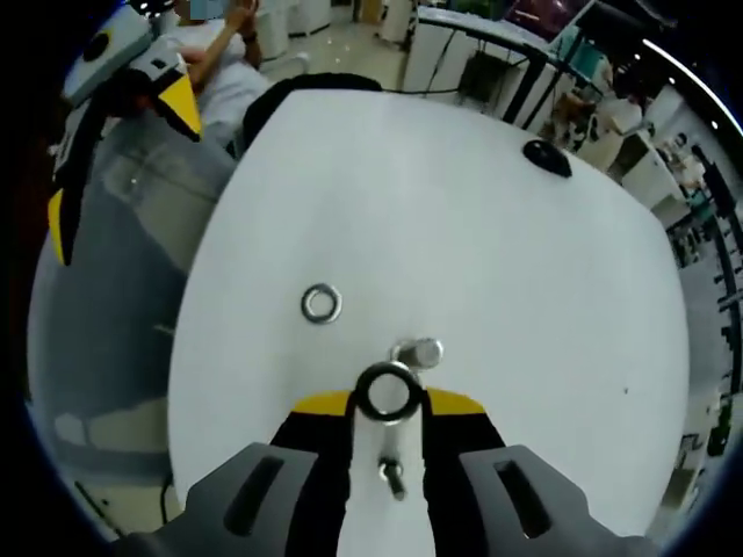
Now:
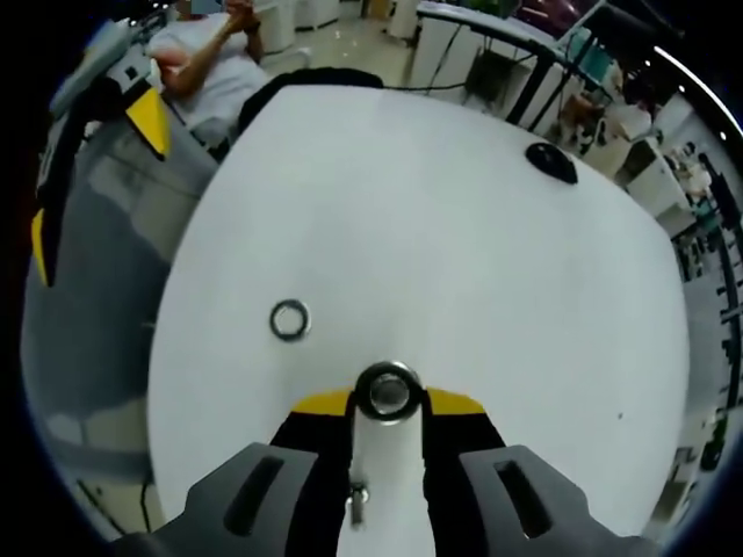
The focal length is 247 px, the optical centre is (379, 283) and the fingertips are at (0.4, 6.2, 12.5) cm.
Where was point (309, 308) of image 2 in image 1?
[337, 292]
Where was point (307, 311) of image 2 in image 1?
[336, 294]
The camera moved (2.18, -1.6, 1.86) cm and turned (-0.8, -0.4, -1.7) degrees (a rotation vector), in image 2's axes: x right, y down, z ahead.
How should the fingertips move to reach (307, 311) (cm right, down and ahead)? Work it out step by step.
Match in image 1: (336, 294)
Lens distortion: small
Without the rotation = (336, 294) rotated by (0.8, 0.4, 1.7) degrees = (338, 289)
Shift in x = 338 - 307 = 31 px
Pixels from centre = 338 - 379 = -41 px
Depth = (focal length × move right - pixels from centre × move ahead) / shift = (247 × 2.18 - (-41) × 1.86) / 31 = (538.46 - (-76.26)) / 31 = 614.72 / 31 = 19.8 cm
Right of the camera ≈ -6.0 cm
Down from the camera ≈ 2.3 cm
From the fingertips = (right, down, depth) - fingertips = (-6.0, 2.3, 19.8) - (0.4, 6.2, 12.5) = (-6.4, -3.9, 7.3) cm
Is that point where the fingertips would close? no
